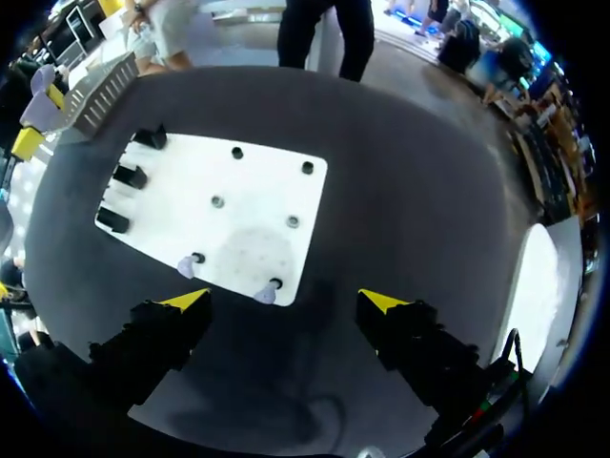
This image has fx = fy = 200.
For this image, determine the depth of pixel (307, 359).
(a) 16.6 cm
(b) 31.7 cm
a
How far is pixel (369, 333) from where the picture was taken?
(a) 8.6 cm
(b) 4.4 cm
a
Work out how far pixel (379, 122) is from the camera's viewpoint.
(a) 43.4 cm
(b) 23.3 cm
b
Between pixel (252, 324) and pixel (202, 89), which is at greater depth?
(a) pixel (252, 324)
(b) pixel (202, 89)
b
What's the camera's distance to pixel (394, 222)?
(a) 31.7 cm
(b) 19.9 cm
b
